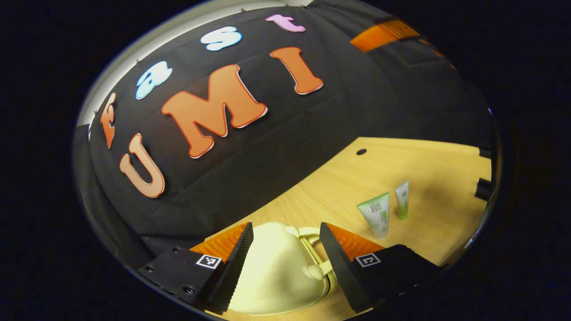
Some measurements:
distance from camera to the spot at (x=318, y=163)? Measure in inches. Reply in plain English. The camera is separated from the spot at (x=318, y=163) by 24.3 inches.
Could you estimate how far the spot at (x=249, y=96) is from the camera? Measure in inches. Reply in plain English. From the viewpoint of this photo, the spot at (x=249, y=96) is 17.9 inches away.
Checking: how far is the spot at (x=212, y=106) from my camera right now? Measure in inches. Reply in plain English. The spot at (x=212, y=106) sits 16.6 inches from the camera.
